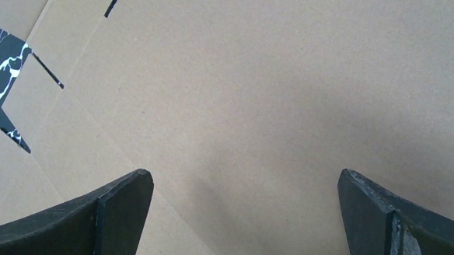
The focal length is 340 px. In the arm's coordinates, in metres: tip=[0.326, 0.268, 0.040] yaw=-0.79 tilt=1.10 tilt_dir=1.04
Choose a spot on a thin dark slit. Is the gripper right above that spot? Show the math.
Thin dark slit: pixel (107, 8)
Spot straight below the gripper: (265, 179)
Error right in the picture ≈ -0.119 m
Error up in the picture ≈ 0.122 m
Picture right, in the arm's axes = (cos(yaw), sin(yaw)) = (cos(-0.79), sin(-0.79)) = (0.704, -0.710)
Picture up, in the arm's axes = (-sin(yaw), cos(yaw)) = (0.710, 0.704)
Move = error right × picture right + error up × picture up = -0.119 × (0.704, -0.710) + 0.122 × (0.710, 0.704) = (0.003, 0.170) m
Goal = tip + move = (0.326, 0.268) + (0.003, 0.170) = (0.329, 0.438) m
Length of the move = √(0.003² + 0.170²) = 0.170 m
Lined up (within 0.02 m)? 0.170 ≥ 0.02, so no
